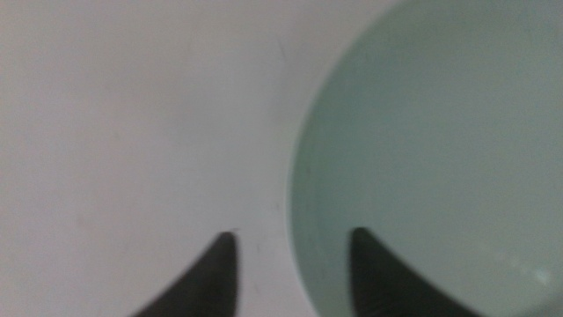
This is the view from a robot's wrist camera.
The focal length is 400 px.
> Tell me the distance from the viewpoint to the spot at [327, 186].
The camera is 166 millimetres from the spot at [327, 186].
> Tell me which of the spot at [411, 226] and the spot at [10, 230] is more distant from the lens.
It would be the spot at [411, 226].
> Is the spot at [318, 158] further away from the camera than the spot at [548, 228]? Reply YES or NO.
NO
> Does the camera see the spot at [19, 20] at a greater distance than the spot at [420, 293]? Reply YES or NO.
YES
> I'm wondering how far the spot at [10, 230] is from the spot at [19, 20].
About 74 millimetres.
